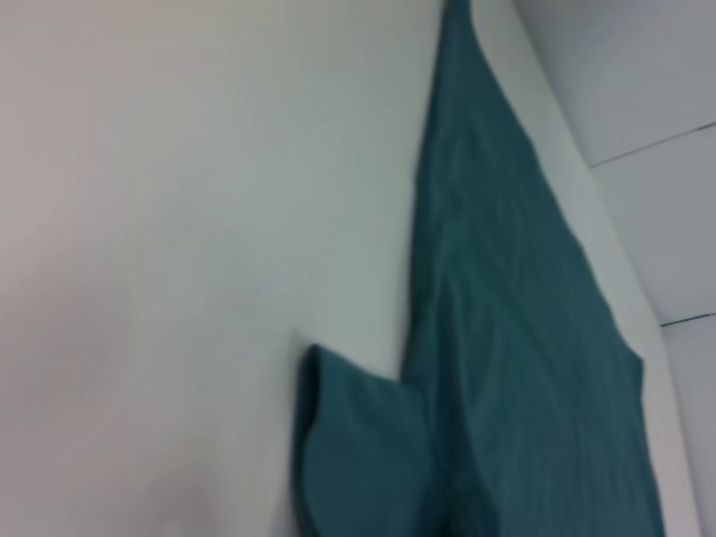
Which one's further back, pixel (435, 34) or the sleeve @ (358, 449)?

pixel (435, 34)

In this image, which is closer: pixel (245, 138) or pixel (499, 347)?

pixel (245, 138)

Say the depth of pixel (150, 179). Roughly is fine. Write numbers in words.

twenty-one centimetres

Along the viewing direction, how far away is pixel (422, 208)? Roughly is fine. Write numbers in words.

forty centimetres

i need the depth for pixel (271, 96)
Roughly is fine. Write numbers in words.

twenty-nine centimetres

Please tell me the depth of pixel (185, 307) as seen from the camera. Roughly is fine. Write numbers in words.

twenty-one centimetres

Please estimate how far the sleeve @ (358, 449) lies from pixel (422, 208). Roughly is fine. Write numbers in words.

eighteen centimetres

